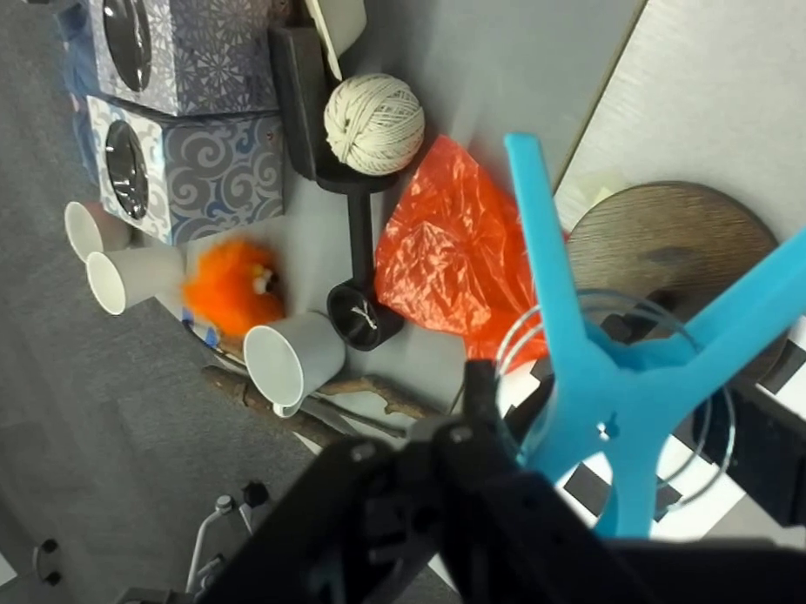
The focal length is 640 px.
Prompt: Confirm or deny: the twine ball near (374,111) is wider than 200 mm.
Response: No.

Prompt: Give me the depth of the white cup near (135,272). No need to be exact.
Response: 80 cm from the camera.

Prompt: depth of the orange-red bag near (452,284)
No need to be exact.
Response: 55 cm.

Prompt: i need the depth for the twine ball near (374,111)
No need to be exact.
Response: About 50 cm from the camera.

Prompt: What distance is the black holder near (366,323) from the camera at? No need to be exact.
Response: That's 62 cm.

